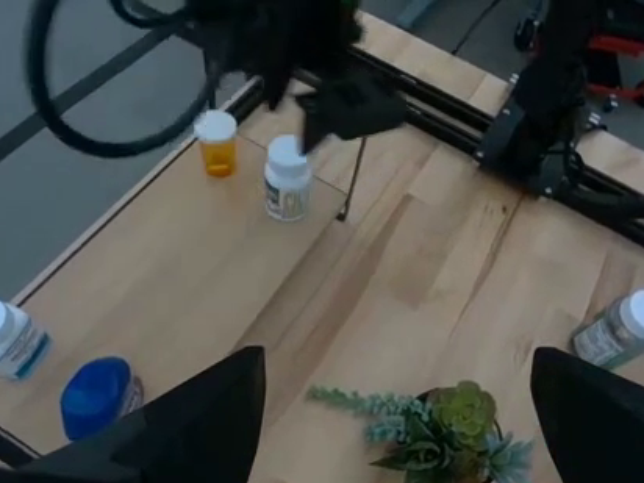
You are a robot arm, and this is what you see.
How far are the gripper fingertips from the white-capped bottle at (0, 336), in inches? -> 16.5 in.
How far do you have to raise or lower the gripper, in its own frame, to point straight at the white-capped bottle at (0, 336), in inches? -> Down by 4.7 in.
